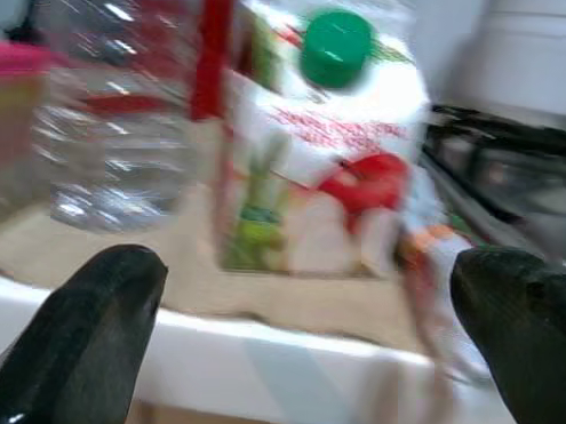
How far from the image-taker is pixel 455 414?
14.3 centimetres

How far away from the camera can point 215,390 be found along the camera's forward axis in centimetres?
14.7

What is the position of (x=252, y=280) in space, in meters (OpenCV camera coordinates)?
(-0.011, 0.024, 0.161)

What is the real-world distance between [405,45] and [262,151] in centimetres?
6.7

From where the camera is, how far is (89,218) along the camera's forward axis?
18.6 centimetres

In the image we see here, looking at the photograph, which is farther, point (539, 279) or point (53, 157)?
point (53, 157)

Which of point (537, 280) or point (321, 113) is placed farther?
point (321, 113)

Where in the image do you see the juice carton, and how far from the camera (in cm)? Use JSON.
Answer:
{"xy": [320, 166], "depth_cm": 15.7}

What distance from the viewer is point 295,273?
0.552 feet

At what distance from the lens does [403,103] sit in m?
0.161

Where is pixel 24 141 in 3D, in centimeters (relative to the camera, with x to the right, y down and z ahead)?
(-10.4, -2.9, 18.2)

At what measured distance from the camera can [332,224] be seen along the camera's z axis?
0.543 feet

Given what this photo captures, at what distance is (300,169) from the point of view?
0.156m

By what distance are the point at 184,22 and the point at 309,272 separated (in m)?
0.110

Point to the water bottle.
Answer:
(116, 108)

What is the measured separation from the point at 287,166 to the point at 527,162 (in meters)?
0.267

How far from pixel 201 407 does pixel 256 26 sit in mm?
130

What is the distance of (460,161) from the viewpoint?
1.122 ft
